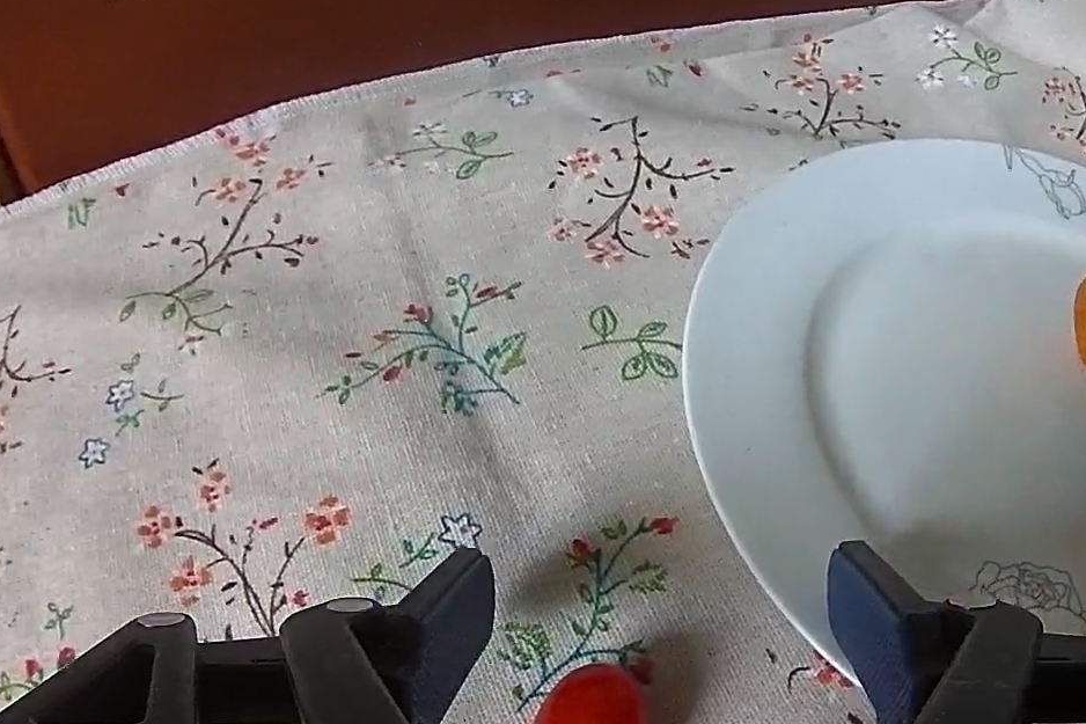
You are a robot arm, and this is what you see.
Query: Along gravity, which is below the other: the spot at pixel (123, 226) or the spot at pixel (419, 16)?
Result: spot at pixel (123, 226)
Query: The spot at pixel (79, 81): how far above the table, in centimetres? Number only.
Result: 3.9
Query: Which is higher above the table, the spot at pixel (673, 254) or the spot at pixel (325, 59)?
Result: spot at pixel (325, 59)
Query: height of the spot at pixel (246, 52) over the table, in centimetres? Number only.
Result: 3.2
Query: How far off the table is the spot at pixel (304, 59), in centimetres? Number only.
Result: 2.4
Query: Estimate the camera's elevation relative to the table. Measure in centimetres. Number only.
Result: 17.1
